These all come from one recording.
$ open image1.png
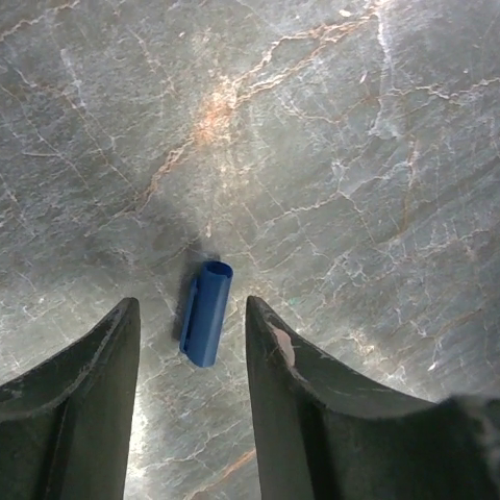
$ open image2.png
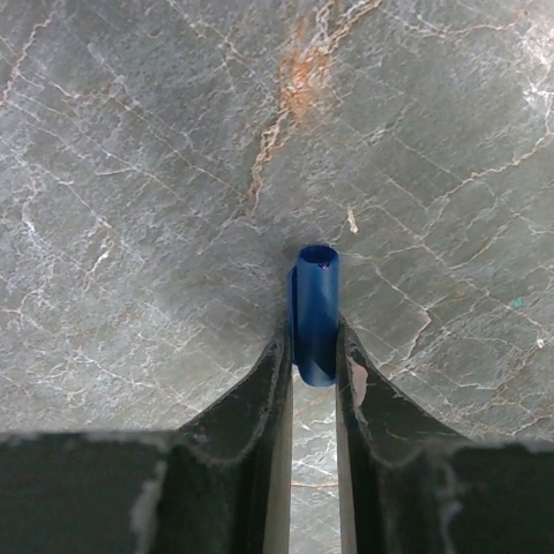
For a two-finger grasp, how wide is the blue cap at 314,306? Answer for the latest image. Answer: I'd say 1.4 cm.
